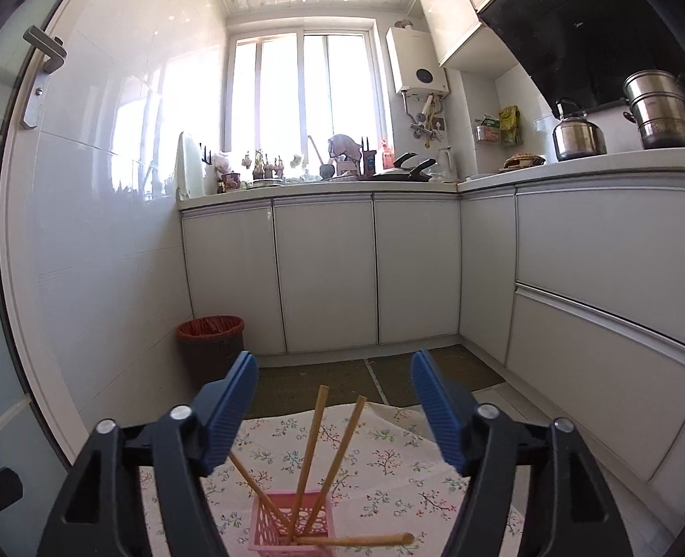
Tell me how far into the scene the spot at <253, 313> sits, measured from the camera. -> About 1.134 m.
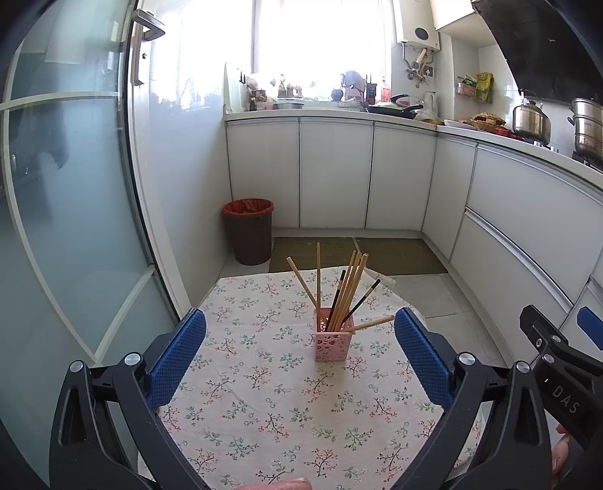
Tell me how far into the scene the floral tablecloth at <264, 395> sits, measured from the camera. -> About 0.378 m.
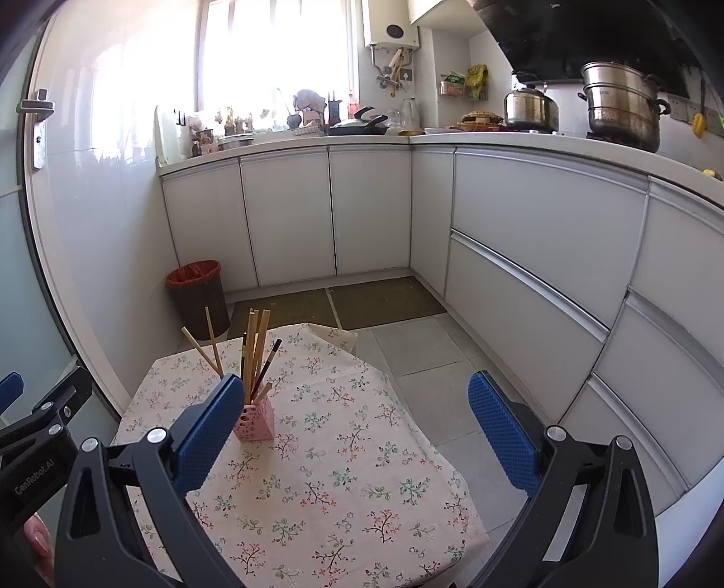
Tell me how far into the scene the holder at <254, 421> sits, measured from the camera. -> About 0.412 m.
